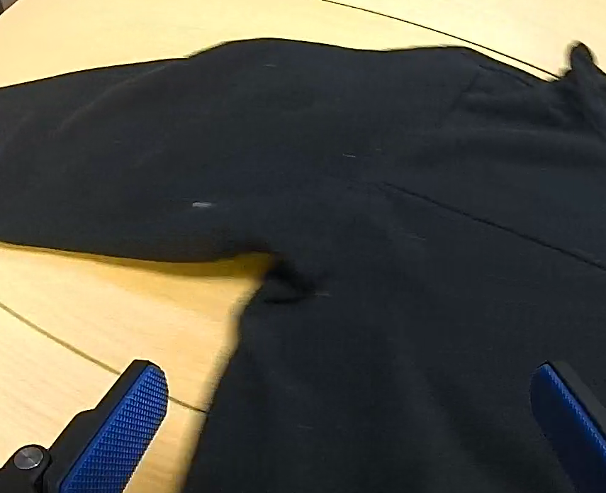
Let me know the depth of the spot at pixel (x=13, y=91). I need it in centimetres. 34.5 centimetres
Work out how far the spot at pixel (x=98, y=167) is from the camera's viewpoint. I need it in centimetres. 30.0 centimetres
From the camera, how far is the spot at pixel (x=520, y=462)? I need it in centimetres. 21.0 centimetres
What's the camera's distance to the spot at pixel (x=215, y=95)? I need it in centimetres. 33.5 centimetres
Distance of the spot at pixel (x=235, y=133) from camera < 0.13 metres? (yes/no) No
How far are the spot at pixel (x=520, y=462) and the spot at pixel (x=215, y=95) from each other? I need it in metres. 0.338 metres
